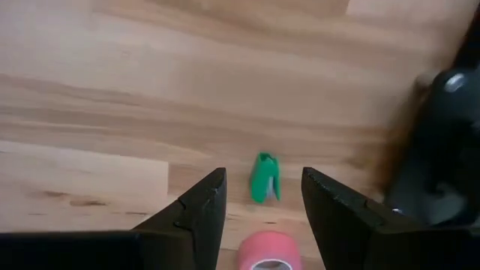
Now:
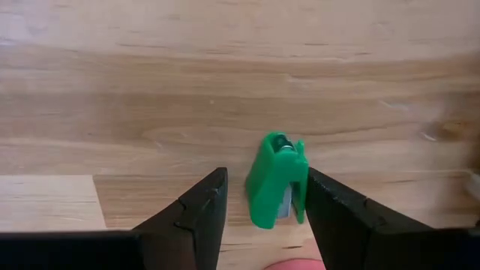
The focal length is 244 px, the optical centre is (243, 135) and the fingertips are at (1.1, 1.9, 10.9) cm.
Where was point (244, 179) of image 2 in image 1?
[249, 175]
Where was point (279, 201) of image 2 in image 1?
[265, 185]
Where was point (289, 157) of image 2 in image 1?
[270, 164]
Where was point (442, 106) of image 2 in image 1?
[353, 149]
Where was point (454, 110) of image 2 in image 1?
[360, 153]
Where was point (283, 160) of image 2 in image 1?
[267, 166]
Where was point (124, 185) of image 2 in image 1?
[184, 170]
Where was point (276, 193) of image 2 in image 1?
[263, 181]
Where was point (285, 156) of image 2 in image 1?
[268, 163]
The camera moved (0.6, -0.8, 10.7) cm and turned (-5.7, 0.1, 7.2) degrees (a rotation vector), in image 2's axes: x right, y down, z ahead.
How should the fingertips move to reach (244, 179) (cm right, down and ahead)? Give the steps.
In image 1: (249, 175)
Lens distortion: small, but the shift is too small to rely on once the turn is undone
Estimated depth ~ 12.1 cm
Right of the camera = (x - centre x) * depth / focal length = (244 - 243) * 12.1 / 244 = 0.0 cm
Down from the camera = (y - centre y) * depth / focal length = (179 - 135) * 12.1 / 244 = 2.2 cm
From the fingertips = (right, down, depth) - fingertips = (0.0, 2.2, 12.1) - (1.1, 1.9, 10.9) = (-1.1, 0.3, 1.2) cm
Between the fingers? maybe
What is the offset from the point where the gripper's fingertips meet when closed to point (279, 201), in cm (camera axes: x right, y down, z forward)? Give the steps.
In image 1: (265, 185)
Lens distortion: small
Corrected for the turn = (265, 185) rotated by (5.7, -0.1, -7.2) degrees = (269, 157)
Shift in y = 157 - 201 = -44 px
Pixels from centre = 157 - 135 = 22 px
Depth = (focal length * move down - pixels from centre * move ahead) / shift = (244 * (-0.8) - 22 * 10.7) / (-44) = (-195.2 - 235.4) / (-44) = -430.6 / (-44) = 9.8 cm
Right of the camera = (x - centre x) * depth / focal length = (279 - 243) * 9.8 / 244 = 1.4 cm
Down from the camera = (y - centre y) * depth / focal length = (201 - 135) * 9.8 / 244 = 2.7 cm
From the fingertips = (right, down, depth) - fingertips = (1.4, 2.7, 9.8) - (1.1, 1.9, 10.9) = (0.3, 0.8, -1.1) cm
Between the fingers? yes
